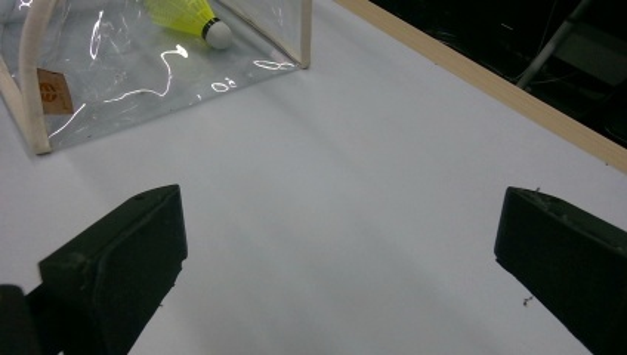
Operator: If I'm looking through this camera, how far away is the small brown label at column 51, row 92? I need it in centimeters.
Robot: Somewhere near 22.6 centimeters.
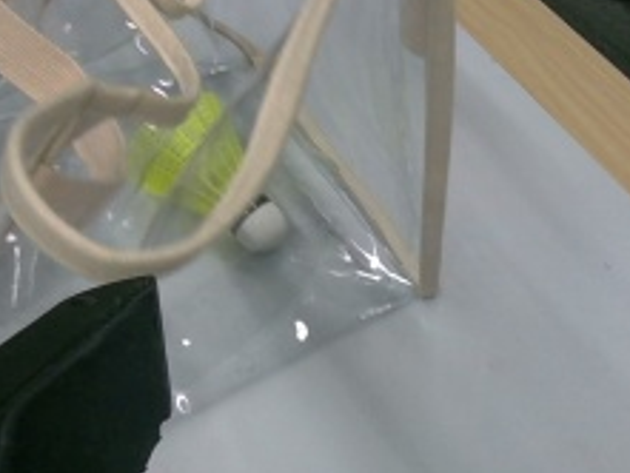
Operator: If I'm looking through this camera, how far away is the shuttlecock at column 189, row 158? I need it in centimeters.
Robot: Somewhere near 32.8 centimeters.
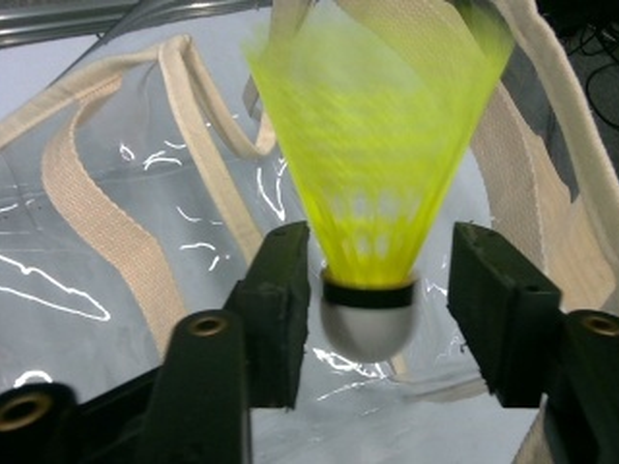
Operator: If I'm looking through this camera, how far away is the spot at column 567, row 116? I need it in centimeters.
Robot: Somewhere near 11.3 centimeters.
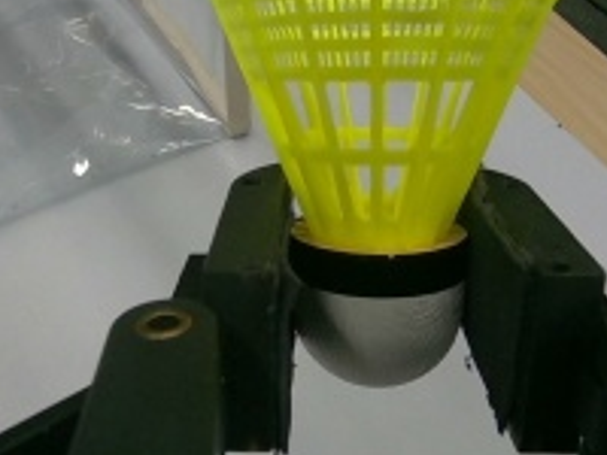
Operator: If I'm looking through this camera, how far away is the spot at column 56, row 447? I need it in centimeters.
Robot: Somewhere near 6.8 centimeters.
